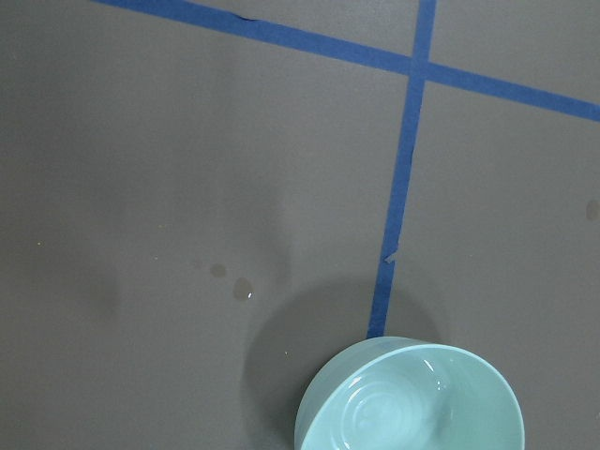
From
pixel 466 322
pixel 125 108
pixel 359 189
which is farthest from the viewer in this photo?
pixel 466 322

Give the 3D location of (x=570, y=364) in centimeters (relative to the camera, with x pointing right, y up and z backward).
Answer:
(17.2, -8.7, -27.5)

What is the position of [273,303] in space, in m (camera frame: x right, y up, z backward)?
(-0.014, -0.040, -0.227)

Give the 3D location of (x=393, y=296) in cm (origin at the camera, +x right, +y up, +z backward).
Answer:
(5.2, -3.9, -24.2)

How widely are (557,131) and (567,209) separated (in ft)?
0.155

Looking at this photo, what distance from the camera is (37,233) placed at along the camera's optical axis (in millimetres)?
198

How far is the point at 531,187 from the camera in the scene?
0.255 metres

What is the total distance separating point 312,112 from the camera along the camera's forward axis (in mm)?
221

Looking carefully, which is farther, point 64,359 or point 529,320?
point 529,320

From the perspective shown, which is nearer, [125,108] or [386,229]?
[125,108]

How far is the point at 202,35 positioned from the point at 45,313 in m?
0.150

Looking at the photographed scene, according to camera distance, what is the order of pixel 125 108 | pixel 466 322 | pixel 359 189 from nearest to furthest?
pixel 125 108 < pixel 359 189 < pixel 466 322

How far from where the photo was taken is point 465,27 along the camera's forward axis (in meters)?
0.235

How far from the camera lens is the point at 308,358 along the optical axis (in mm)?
234

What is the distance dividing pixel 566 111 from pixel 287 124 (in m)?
0.168

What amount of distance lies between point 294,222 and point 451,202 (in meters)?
0.091

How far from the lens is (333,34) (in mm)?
219

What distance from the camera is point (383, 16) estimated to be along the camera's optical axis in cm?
22.4

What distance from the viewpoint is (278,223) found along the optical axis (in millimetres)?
223

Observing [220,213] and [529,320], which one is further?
[529,320]

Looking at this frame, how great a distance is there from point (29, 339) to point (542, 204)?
0.928 feet

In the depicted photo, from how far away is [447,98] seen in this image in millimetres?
237
